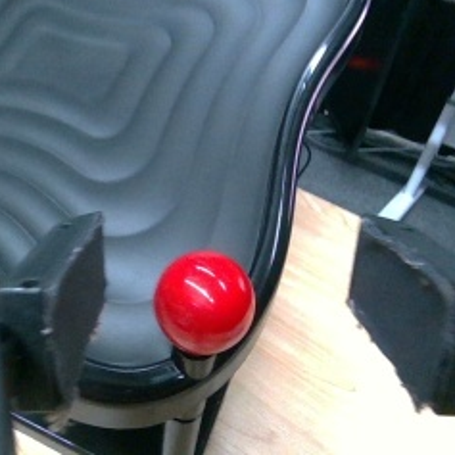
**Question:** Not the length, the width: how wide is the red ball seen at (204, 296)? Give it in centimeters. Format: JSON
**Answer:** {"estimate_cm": 2.9}

